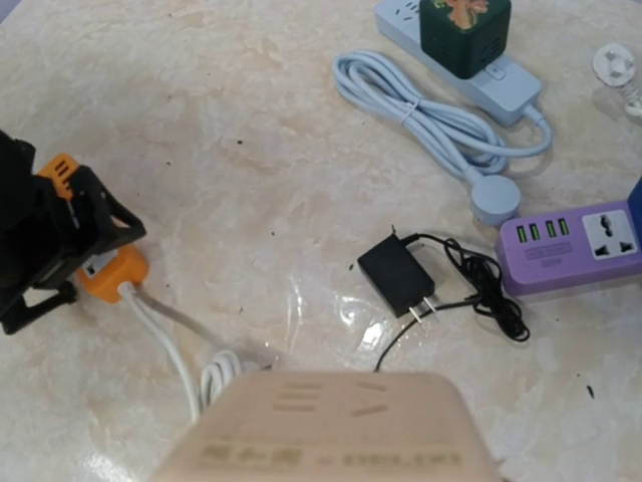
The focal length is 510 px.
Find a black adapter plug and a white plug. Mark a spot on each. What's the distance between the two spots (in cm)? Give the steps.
Black adapter plug: at (399, 280), depth ≈ 35.7 cm
White plug: at (614, 62), depth ≈ 36.4 cm
Gap in the image plane ≈ 24.9 cm
Depth gap = 36.4 - 35.7 = 0.7 cm
Total distance = √(gap in the image plane² + depth gap²) = √(24.9² + 0.7²) = 24.9 cm
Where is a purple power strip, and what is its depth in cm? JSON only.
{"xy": [578, 246], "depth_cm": 33.4}
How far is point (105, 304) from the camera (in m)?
0.43
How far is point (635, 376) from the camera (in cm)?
32.1
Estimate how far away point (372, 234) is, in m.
0.40
